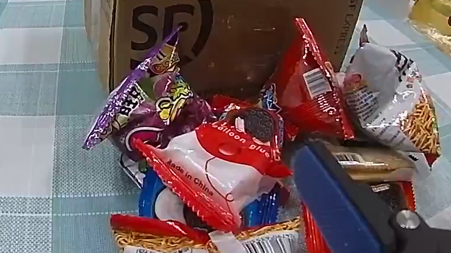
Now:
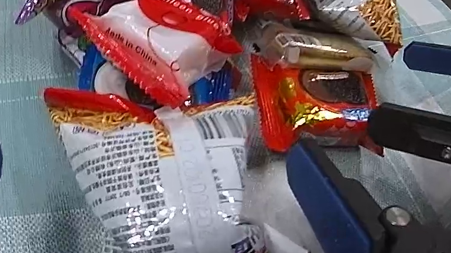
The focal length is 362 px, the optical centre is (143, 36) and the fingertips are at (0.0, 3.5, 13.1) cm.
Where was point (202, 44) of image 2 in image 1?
[255, 173]
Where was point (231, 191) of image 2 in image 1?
out of view
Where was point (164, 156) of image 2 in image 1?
out of view
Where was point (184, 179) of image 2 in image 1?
out of view
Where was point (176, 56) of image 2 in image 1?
[231, 188]
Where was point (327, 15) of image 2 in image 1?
[370, 132]
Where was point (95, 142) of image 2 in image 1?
out of view
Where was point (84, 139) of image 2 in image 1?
out of view
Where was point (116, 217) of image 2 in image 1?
out of view
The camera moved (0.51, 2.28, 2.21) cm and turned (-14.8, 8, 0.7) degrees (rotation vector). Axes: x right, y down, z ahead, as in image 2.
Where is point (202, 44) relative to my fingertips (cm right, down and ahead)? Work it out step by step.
Match in image 1: (255, 173)
Lens distortion: too large to triangulate
Depth ~ 19.5 cm
Right of the camera = (x - centre x) * depth / focal length = (202 - 143) * 19.5 / 362 = 3.2 cm
Down from the camera = (y - centre y) * depth / focal length = (44 - 36) * 19.5 / 362 = 0.4 cm
Offset = (right, down, depth) - fingertips = (3.2, 0.4, 19.5) - (0.0, 3.5, 13.1) = (3.2, -3.1, 6.4) cm
If I closed now, would that point be between the fingertips? no
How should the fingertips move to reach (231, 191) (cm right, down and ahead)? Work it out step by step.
Match in image 1: out of view, so can't triangulate
Depth ~ 12.5 cm
Right of the camera ~ 3.4 cm
Down from the camera ~ 5.9 cm
Offset = (right, down, depth) - fingertips = (3.4, 5.9, 12.5) - (0.0, 3.5, 13.1) = (3.4, 2.4, -0.6) cm
If I closed now, would that point be between the fingertips? no
